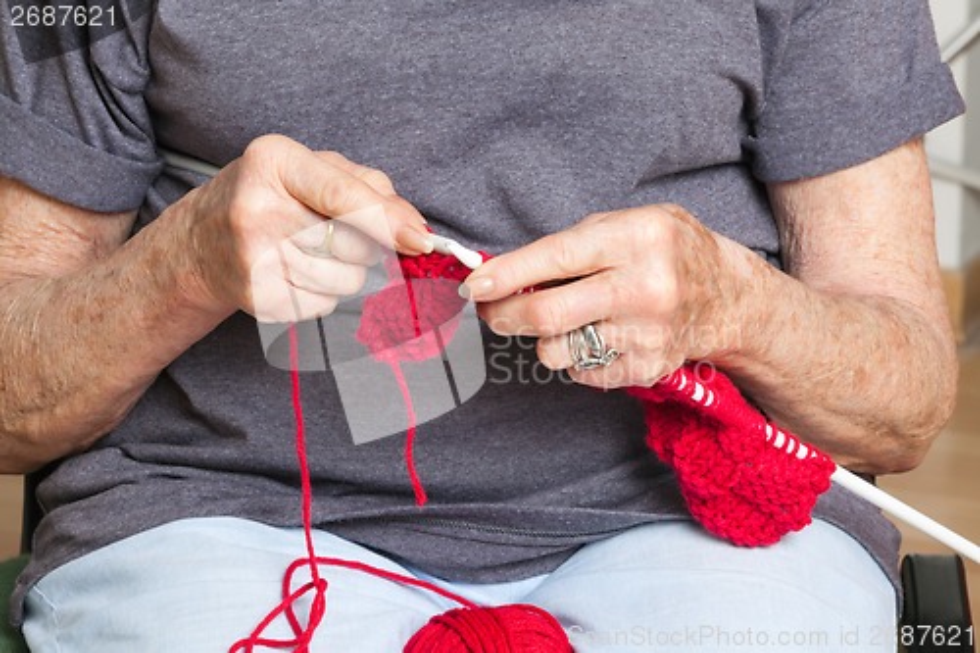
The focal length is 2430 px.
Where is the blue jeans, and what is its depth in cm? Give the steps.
Location: (383, 612)
Edge pixels: (30, 595), (894, 601)
Apparent size = √((894 − 30)² + (601 − 595)²) = 864 px
Actual size ≈ 50.9 cm
Distance from the camera = focal length × actual size / apparent size = 2430 × 50.9 / 864 = 143.2 cm
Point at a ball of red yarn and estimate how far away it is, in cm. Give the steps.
Location: (490, 632)
Edge pixels: (406, 644), (563, 630)
Apparent size = √((563 − 406)² + (644 − 630)²) = 158 px
Actual size ≈ 9.0 cm
Distance from the camera = focal length × actual size / apparent size = 2430 × 9.0 / 158 = 138.4 cm
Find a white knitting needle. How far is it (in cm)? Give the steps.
Location: (440, 240)
Edge pixels: (161, 153), (483, 259)
Apparent size = √((483 − 161)² + (259 − 153)²) = 339 px
Actual size ≈ 18.2 cm
Distance from the camera = focal length × actual size / apparent size = 2430 × 18.2 / 339 = 130.5 cm
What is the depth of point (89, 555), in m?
1.464
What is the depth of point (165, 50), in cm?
146.7
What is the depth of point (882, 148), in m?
1.539
